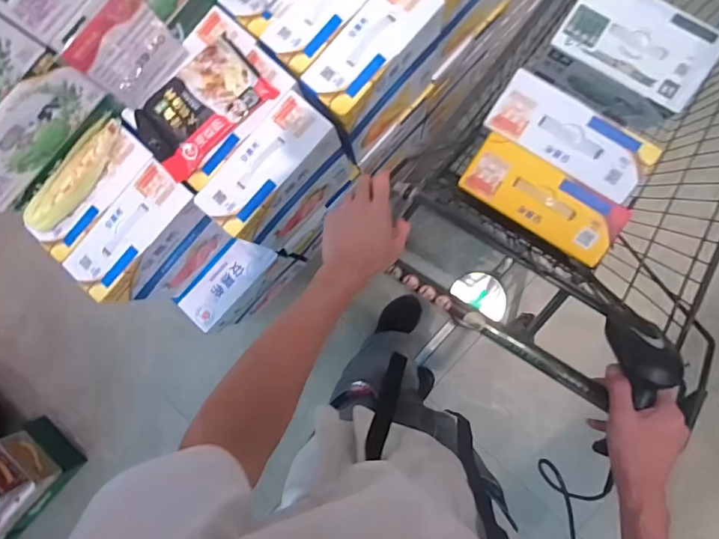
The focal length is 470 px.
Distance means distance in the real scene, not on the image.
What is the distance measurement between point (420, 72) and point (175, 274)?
2.396 ft

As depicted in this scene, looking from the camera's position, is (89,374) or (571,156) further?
(89,374)

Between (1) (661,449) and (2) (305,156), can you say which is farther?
(2) (305,156)

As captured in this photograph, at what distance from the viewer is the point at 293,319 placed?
0.49 m

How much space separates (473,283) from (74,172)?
1.23m

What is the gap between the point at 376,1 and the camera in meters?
0.87

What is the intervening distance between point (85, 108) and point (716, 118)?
1.19m

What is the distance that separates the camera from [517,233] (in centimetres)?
87.0

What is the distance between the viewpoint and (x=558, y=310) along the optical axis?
1.43 m

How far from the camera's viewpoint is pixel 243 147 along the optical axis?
87.1cm

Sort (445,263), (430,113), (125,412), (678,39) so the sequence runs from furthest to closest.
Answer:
(125,412)
(445,263)
(430,113)
(678,39)

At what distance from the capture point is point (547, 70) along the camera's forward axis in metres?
1.13

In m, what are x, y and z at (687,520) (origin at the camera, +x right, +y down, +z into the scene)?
(1.089, 0.836, 1.615)

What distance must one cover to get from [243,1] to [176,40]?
15.0cm

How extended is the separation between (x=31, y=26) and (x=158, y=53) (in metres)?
0.22

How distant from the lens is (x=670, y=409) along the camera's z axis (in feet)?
1.83

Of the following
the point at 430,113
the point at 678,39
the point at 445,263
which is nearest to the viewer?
the point at 678,39

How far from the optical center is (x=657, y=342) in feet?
1.88

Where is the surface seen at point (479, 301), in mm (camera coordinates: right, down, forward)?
(414, 111, 1653)

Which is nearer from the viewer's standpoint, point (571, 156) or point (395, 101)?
point (571, 156)

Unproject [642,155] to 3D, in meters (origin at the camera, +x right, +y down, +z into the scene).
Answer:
(0.476, -0.192, 0.814)

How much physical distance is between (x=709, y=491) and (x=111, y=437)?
7.158ft

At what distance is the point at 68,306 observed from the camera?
1894 mm
